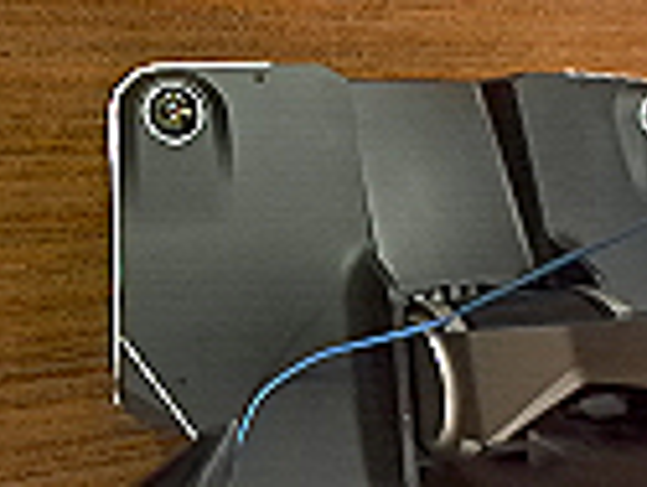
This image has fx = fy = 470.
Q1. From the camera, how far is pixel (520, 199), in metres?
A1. It's about 0.529 metres away.

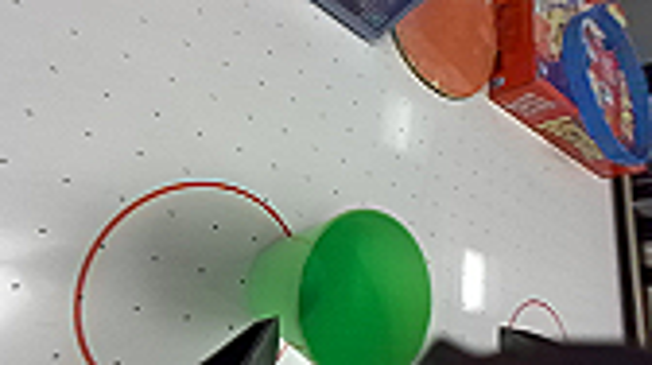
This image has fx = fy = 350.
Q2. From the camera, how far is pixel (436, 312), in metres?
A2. It's about 0.298 metres away.

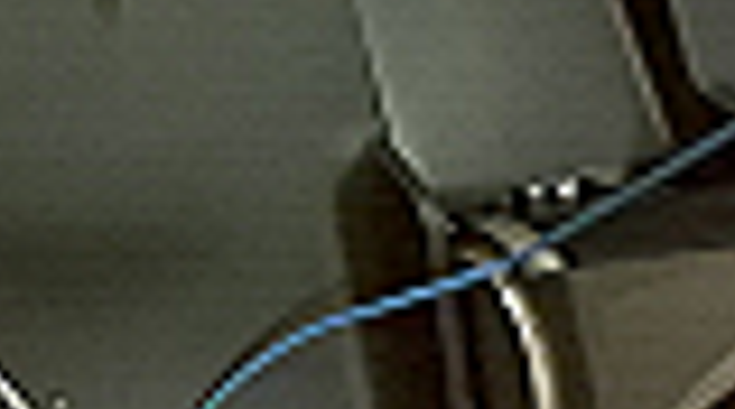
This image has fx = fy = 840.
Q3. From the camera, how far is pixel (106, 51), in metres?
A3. It's about 0.402 metres away.

